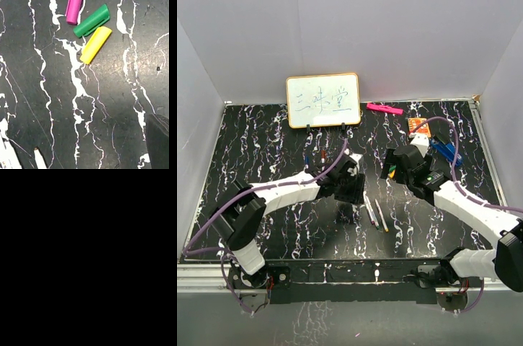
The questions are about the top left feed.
So how far away from us is the spot at pixel column 94, row 23 in this picture? (Unit: m) Return JSON.

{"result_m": 0.257}

Q: distance between the spot at pixel column 27, row 89 and the spot at pixel column 44, row 71? (Unit: m) Return JSON.

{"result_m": 0.027}

Say the depth of the spot at pixel column 160, row 1. (Unit: m) Return JSON.

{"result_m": 0.255}

Measure the straight-line distance from the spot at pixel column 97, row 113 to the spot at pixel column 160, row 1. (Unit: m) Return JSON.

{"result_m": 0.130}

What's the z-distance of the spot at pixel column 97, row 113 from the camera? (Unit: m) Return JSON.

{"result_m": 0.265}

